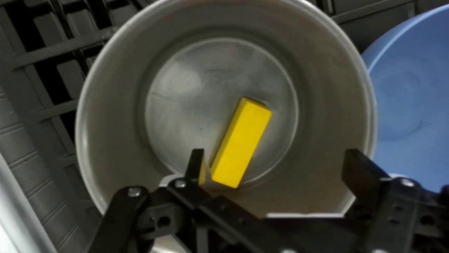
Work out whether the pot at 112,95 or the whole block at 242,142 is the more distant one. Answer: the whole block
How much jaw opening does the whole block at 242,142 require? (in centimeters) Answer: 3.2 cm
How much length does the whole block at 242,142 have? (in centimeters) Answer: 8.4 cm
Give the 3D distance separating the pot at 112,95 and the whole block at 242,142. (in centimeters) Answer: 11.4 cm
